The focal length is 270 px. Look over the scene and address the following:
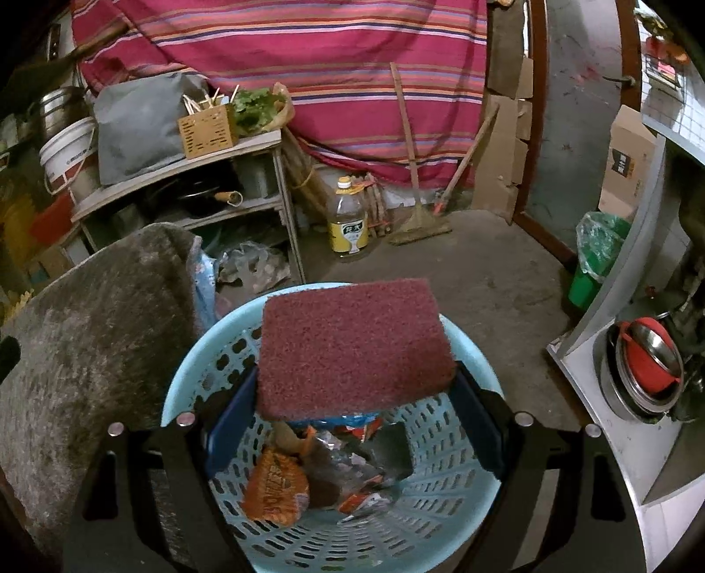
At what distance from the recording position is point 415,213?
1.212 m

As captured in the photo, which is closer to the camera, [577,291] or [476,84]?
[577,291]

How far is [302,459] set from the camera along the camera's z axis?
283 mm

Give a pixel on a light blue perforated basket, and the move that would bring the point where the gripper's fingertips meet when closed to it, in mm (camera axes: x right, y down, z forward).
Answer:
(458,476), offset (82, 112, 37)

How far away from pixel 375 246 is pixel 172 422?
1.143m

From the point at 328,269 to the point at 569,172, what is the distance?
1.199 meters

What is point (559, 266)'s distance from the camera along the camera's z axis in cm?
105.7

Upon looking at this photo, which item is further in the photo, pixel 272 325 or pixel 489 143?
pixel 489 143

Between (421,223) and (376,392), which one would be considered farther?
(421,223)

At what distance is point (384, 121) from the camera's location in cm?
101.9

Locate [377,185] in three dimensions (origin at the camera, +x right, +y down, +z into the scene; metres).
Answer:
(0.109, -0.477, 1.178)

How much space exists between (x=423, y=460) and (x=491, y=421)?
25.1cm

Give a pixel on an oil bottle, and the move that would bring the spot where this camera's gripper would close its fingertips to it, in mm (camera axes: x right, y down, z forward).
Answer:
(347,217), offset (-24, -313, 888)

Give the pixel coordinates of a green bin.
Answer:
(595, 259)

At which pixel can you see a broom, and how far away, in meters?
(418, 221), 1.209 meters

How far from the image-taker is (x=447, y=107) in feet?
3.334

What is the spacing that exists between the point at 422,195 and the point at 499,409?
1335mm

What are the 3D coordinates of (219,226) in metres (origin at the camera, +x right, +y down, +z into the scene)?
(-0.512, -0.241, 0.926)

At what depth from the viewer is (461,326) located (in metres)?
0.856

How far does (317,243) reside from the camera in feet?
3.921

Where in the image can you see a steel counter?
(621, 442)

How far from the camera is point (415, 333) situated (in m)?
0.115
